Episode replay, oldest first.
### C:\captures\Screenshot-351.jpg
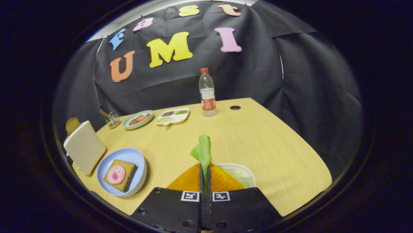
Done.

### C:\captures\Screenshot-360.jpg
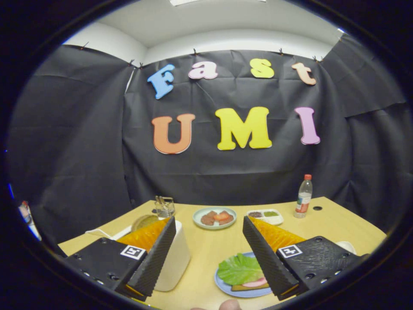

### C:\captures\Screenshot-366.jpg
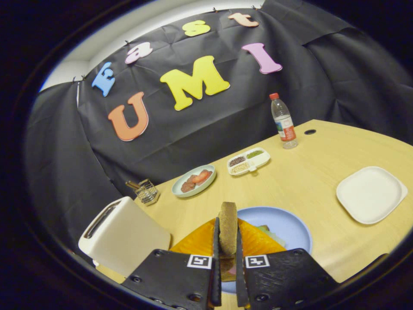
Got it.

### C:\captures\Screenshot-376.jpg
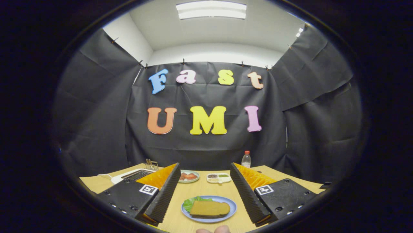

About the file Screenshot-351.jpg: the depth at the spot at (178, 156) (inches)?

10.3 in.

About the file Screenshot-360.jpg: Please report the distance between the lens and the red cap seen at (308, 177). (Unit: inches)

18.2 in.

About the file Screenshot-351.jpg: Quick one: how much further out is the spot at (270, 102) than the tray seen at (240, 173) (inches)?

24.6 in.

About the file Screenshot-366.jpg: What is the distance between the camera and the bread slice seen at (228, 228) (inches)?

4.0 in.

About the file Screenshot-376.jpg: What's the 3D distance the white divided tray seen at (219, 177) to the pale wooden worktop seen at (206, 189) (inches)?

6.7 in.

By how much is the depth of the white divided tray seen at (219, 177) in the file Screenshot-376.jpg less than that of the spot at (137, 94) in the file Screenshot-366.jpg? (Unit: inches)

6.4 in.

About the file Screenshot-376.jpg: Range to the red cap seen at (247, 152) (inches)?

24.3 in.

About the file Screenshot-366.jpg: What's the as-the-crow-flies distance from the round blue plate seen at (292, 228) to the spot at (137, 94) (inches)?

41.6 in.

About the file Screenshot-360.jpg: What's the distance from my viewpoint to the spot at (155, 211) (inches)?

26.6 in.

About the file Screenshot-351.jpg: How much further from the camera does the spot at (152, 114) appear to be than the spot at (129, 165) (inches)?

14.0 in.

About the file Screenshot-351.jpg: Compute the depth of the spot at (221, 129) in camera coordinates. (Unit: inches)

14.3 in.

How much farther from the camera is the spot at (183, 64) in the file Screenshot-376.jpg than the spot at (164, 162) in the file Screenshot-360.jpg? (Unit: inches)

8.9 in.

